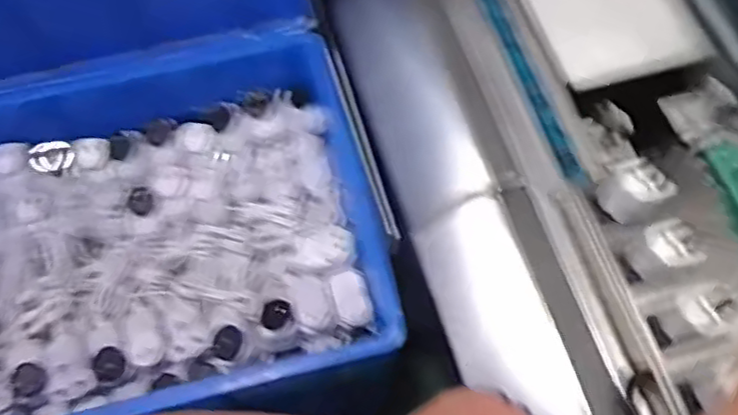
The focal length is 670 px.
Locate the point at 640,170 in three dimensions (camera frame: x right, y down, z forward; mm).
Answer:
(236, -32, 595)

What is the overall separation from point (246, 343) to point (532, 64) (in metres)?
0.442

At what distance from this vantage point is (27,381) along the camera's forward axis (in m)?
0.714

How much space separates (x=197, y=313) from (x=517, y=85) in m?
0.440

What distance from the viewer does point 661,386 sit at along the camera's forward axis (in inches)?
22.72

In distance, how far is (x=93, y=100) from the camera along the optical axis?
0.850 m

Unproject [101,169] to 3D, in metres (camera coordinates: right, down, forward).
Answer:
(-0.337, -0.048, 0.839)

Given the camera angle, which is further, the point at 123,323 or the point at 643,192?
the point at 123,323

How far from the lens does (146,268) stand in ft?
2.616

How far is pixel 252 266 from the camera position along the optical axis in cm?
80.9

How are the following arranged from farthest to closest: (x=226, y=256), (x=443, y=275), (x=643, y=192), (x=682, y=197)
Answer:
1. (x=226, y=256)
2. (x=443, y=275)
3. (x=682, y=197)
4. (x=643, y=192)

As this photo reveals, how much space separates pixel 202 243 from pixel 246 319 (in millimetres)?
124

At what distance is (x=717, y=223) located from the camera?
2.118 feet

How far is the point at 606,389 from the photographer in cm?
59.4

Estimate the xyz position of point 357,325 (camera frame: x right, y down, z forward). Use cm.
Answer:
(-1.3, 13.1, 74.8)

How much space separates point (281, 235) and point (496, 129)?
29.1 cm

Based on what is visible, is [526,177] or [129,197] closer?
[526,177]

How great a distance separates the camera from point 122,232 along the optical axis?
0.839 metres

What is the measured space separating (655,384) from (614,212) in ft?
0.498

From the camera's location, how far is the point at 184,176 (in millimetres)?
824

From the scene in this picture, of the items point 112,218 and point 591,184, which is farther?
point 112,218

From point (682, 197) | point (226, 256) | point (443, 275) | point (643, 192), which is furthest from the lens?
point (226, 256)

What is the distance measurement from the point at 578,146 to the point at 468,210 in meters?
0.134
